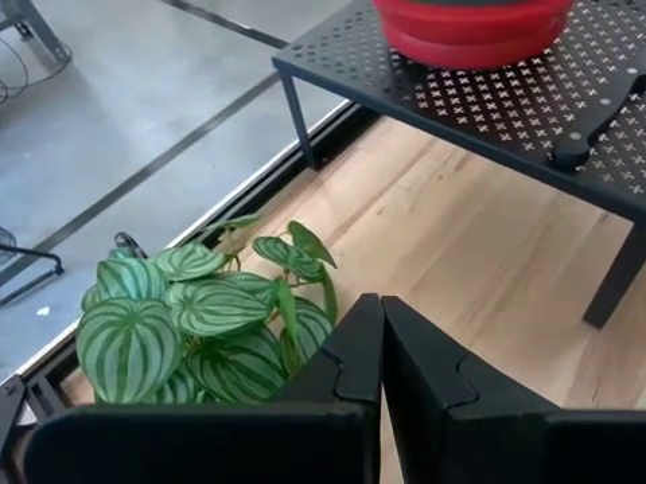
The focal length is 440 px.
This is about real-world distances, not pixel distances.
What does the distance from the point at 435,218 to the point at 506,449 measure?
39.0 centimetres

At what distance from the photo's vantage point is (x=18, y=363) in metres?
1.43

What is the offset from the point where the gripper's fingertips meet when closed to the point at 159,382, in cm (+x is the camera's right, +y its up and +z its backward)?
(-9.8, -5.3, -11.8)

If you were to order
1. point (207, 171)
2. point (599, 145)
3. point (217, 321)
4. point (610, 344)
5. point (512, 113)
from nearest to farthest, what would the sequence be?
point (217, 321), point (599, 145), point (512, 113), point (610, 344), point (207, 171)

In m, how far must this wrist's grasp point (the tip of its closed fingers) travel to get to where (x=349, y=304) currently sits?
0.27

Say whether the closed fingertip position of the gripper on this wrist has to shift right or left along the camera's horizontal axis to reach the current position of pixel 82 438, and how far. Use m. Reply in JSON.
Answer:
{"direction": "left", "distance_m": 0.033}

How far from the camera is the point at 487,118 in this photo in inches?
11.37

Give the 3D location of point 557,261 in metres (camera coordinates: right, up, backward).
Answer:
(0.202, -0.017, -0.366)

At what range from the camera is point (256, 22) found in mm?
2594

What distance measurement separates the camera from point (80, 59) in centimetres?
264.0

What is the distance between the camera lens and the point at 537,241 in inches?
15.02

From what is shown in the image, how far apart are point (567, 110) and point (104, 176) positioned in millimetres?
2019

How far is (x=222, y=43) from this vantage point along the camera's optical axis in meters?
2.50

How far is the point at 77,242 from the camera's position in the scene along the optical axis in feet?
5.64

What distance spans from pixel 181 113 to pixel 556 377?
214.0 centimetres

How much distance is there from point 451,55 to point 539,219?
0.599ft

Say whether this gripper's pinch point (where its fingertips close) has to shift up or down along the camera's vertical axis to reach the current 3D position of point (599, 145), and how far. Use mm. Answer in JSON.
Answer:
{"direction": "up", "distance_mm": 79}

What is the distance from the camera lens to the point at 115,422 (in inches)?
1.36

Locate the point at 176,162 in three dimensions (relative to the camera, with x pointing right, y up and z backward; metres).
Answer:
(-0.632, 0.348, -1.914)

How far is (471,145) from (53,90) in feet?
9.32

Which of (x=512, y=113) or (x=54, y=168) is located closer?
(x=512, y=113)

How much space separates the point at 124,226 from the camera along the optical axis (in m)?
1.73

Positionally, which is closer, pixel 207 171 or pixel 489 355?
pixel 489 355

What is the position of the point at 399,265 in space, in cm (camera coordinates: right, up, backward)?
(6.9, -2.1, -39.4)

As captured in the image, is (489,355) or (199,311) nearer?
(199,311)

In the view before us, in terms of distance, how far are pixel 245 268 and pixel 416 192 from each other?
18.5cm

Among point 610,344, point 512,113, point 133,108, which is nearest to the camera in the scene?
point 512,113
